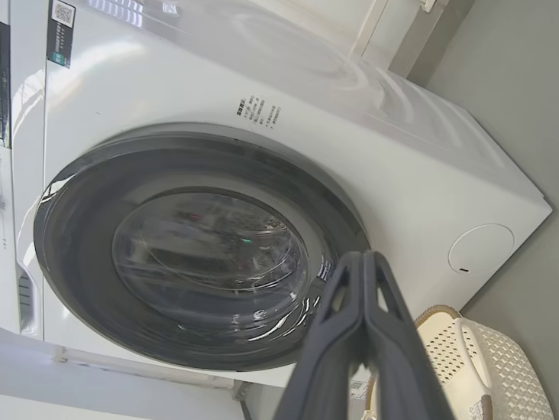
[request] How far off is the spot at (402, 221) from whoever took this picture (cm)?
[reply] 50.1 cm
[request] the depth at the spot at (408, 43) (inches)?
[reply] 40.0 in
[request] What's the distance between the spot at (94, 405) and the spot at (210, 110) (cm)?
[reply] 166.3 cm
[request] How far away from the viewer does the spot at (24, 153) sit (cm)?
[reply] 49.2 cm
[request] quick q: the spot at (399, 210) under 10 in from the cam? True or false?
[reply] False
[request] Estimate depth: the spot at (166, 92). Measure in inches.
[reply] 16.7 in
